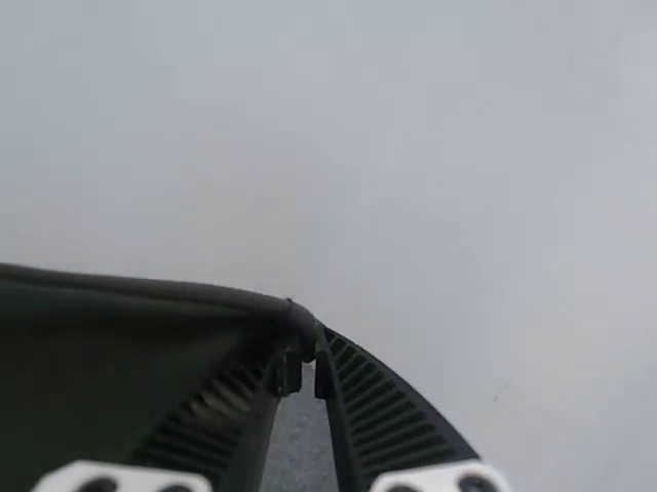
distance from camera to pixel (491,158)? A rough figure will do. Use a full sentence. The camera sees pixel (491,158) at a depth of 44 centimeters.
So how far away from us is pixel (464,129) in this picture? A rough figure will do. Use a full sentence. Seen from the camera, pixel (464,129) lies at a depth of 43 centimeters.
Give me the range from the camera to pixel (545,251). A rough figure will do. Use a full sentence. Pixel (545,251) appears at a camera distance of 45 centimeters.
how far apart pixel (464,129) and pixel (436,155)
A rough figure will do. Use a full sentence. The distance from pixel (464,129) to pixel (436,155) is 3 centimeters.
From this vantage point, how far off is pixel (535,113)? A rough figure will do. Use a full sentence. The camera is separated from pixel (535,113) by 42 centimeters.
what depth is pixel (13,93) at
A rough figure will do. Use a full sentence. Looking through the camera, pixel (13,93) is about 42 centimeters away.
